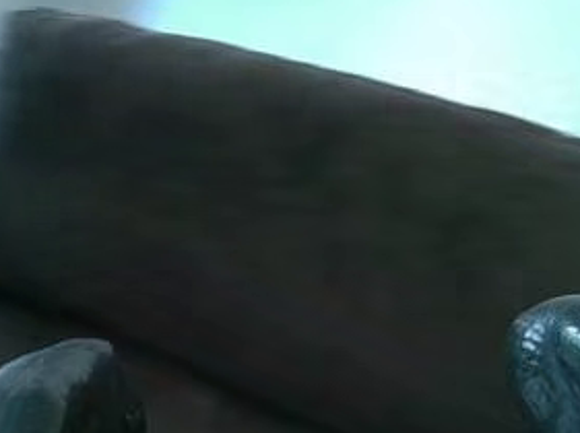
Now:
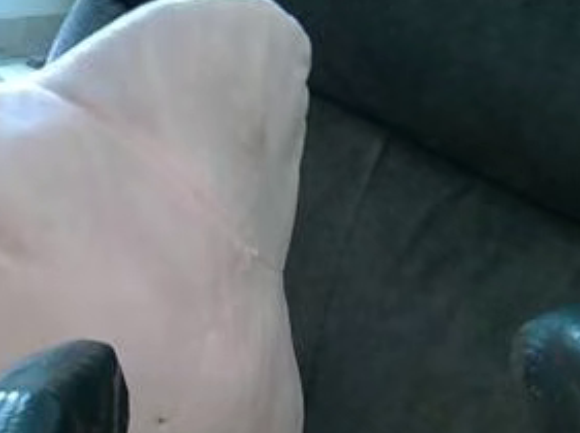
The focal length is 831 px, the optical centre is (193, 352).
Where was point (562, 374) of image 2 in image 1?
on the gripper
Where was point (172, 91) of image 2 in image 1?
out of view
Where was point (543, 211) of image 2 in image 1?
out of view
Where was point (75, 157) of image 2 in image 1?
out of view
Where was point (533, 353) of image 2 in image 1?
on the gripper
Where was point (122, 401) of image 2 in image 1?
on the gripper
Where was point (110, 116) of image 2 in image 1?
out of view
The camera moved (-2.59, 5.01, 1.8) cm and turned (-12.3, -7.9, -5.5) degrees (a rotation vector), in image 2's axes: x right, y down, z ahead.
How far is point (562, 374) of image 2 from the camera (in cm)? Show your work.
In image 1: it moves with the camera, so can't triangulate
Estimated depth ~ 9.1 cm
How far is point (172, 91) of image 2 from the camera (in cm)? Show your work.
In image 1: out of view, so can't triangulate
Estimated depth ~ 29.7 cm
